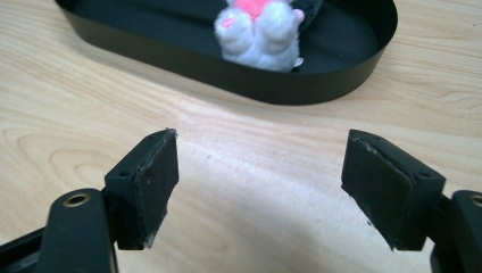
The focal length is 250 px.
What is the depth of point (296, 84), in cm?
15.5
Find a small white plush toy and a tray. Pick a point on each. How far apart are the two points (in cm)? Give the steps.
Small white plush toy: pixel (256, 25), depth ≈ 14.6 cm
Tray: pixel (158, 31), depth ≈ 22.1 cm
Difference across the image ≈ 8.8 cm
Depth difference = 22.1 - 14.6 = 7.5 cm
Total distance = √(difference across the image² + depth difference²) = √(8.8² + 7.5²) = 11.6 cm
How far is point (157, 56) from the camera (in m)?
0.185
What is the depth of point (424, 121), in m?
0.162
